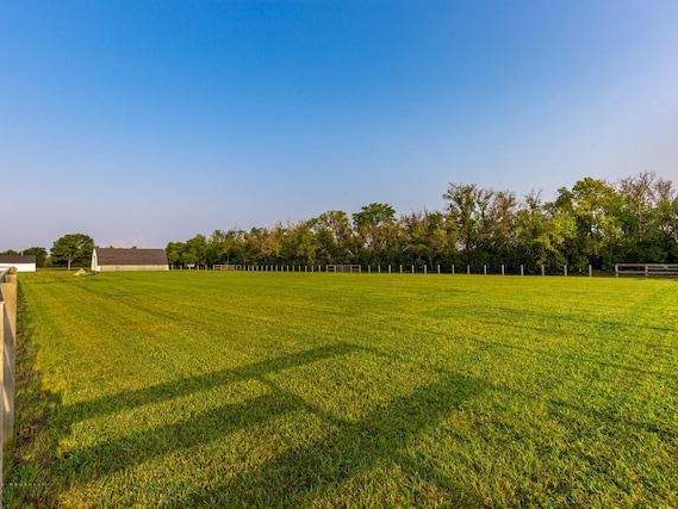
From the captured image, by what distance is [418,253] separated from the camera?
45000 mm

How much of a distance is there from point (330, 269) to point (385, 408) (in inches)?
2078

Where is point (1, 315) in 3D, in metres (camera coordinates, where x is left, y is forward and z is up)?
(1.58, 1.56, -0.29)

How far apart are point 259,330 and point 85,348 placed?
2.79 metres

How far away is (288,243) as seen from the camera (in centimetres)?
6425

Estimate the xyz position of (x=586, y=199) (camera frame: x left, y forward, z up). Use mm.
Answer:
(-24991, 36677, 5522)

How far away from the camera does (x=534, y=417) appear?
2.94 m

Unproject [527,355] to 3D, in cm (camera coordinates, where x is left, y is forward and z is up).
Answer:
(-250, 479, -135)

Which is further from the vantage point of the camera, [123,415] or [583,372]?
[583,372]

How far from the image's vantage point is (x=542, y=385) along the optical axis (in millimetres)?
3672

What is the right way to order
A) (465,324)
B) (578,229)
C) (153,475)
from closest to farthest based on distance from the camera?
(153,475) → (465,324) → (578,229)

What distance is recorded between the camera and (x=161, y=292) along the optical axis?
49.8 ft

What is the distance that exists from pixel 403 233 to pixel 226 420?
153 ft

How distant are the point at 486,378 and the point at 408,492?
221 cm

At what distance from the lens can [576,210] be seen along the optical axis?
120ft

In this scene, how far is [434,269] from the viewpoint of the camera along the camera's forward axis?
4297 cm

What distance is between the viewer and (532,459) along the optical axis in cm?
235

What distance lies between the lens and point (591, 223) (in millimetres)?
35728

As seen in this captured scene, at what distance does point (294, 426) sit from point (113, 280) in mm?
29268

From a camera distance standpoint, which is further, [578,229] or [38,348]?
[578,229]

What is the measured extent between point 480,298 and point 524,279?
1556cm

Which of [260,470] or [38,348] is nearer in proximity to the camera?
[260,470]

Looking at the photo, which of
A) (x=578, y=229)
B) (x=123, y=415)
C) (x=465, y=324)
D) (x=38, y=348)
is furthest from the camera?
(x=578, y=229)
